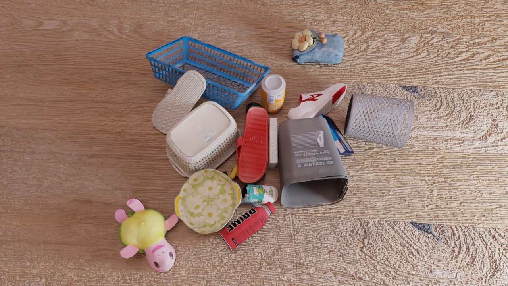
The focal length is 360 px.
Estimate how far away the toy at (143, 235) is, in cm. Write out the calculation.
Edges: (129, 199), (167, 270)
Actual size across the line of sight ≈ 23.7 cm
Apparent size = sqrt((167 - 129)^2 + (270 - 199)^2) = 81 px
Depth = focal length * actual size / apparent size = 360 * 23.7 / 81 = 105.3 cm
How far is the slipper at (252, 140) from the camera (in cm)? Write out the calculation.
Edges: (252, 106), (252, 183)
Actual size across the line of sight ≈ 24.4 cm
Apparent size = 183 - 106 = 77 px
Depth = focal length * actual size / apparent size = 360 * 24.4 / 77 = 114.1 cm
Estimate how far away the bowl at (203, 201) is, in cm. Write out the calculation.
Edges: (224, 173), (190, 228)
Actual size across the line of sight ≈ 19.4 cm
Apparent size = sqrt((224 - 190)^2 + (228 - 173)^2) = 65 px
Depth = focal length * actual size / apparent size = 360 * 19.4 / 65 = 107.4 cm
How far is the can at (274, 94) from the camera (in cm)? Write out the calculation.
Edges: (273, 74), (273, 113)
Actual size across the line of sight ≈ 13.3 cm
Apparent size = 113 - 74 = 39 px
Depth = focal length * actual size / apparent size = 360 * 13.3 / 39 = 122.8 cm
